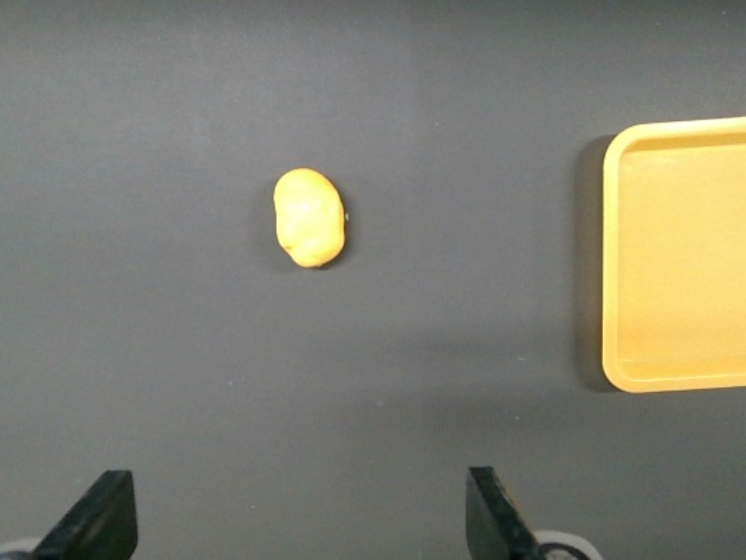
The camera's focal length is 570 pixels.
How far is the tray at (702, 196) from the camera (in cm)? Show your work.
Actual size ≈ 26.3 cm
Edges: (702, 120), (702, 386)
Size in the image = 386 − 120 = 266 px
Depth = focal length × actual size ÷ size in the image = 570 × 26.3 ÷ 266 = 56.4 cm
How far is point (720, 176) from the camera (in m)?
0.556
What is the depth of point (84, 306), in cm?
59.7
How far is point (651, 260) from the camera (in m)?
0.570
